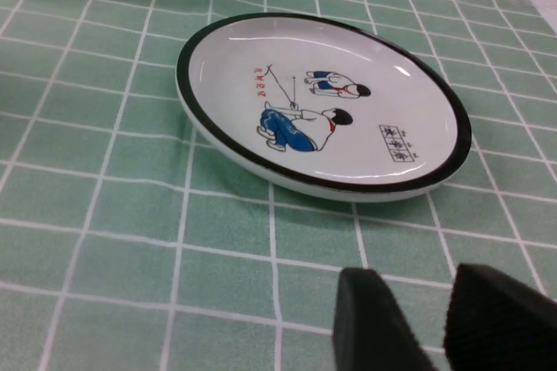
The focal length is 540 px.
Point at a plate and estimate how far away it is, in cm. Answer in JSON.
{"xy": [313, 100], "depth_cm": 37.4}
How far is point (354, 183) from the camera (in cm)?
31.6
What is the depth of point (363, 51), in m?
0.419
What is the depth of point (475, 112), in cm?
40.6
